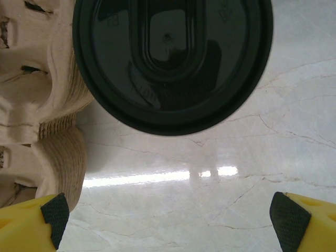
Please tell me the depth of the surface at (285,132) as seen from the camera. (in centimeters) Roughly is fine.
Roughly 21 centimeters from the viewpoint.

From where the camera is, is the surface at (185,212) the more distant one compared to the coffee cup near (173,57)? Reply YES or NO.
YES

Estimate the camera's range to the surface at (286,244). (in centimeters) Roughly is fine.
Depth: 8 centimeters.

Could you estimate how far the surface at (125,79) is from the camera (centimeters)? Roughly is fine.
Depth: 9 centimeters.

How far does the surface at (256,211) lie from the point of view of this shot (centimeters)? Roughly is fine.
It's roughly 23 centimeters from the lens.

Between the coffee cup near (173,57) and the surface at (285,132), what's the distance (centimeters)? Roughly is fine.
roughly 17 centimeters

